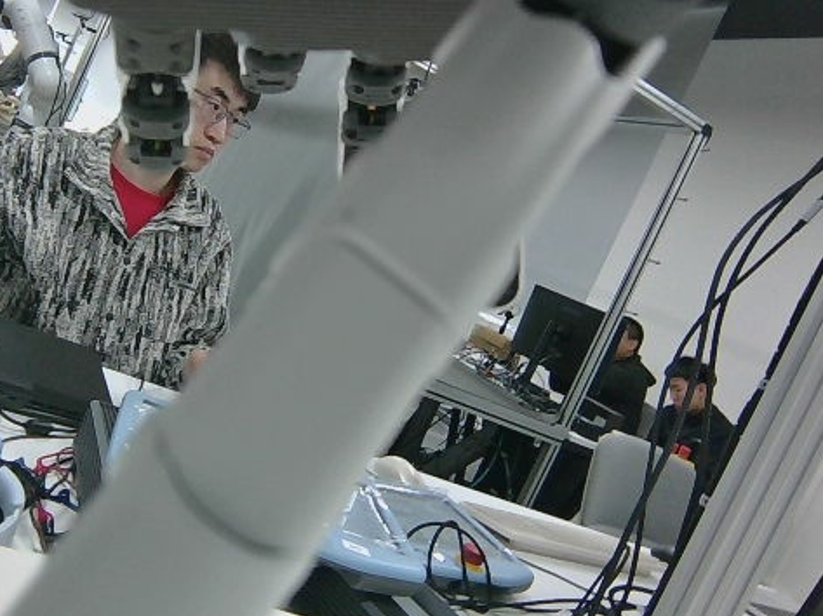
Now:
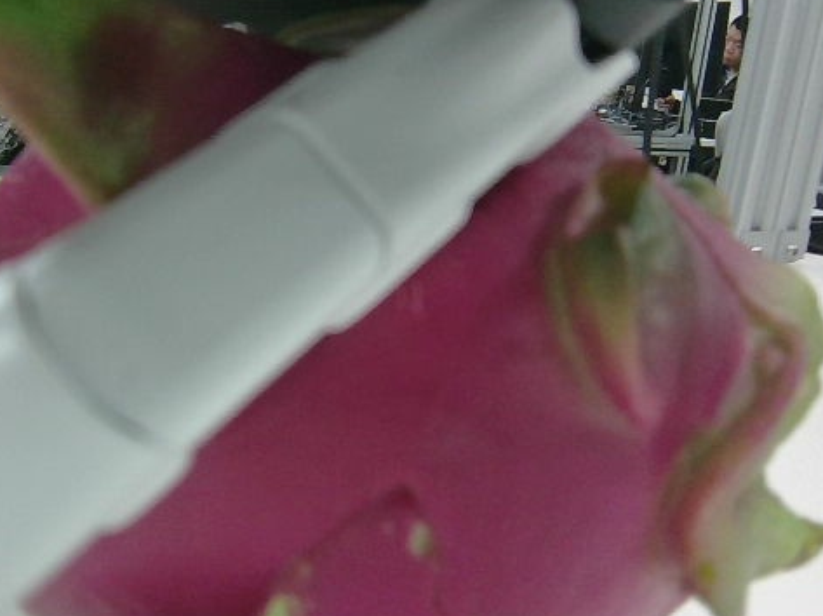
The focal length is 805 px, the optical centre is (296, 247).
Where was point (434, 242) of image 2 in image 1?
out of view
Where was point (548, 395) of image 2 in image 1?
out of view
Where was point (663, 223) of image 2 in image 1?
out of view
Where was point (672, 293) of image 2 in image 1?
out of view
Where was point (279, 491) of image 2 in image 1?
out of view
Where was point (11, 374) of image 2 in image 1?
out of view
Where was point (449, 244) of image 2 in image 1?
out of view
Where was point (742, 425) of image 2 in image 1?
out of view
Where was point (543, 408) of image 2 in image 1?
out of view
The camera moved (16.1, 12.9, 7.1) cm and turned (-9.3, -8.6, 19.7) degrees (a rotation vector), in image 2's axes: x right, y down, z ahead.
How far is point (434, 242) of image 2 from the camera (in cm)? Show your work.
Match in image 1: out of view, so can't triangulate
Depth: about 7.3 cm
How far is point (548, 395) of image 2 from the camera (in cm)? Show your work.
Match in image 1: out of view, so can't triangulate
Depth: about 8.5 cm
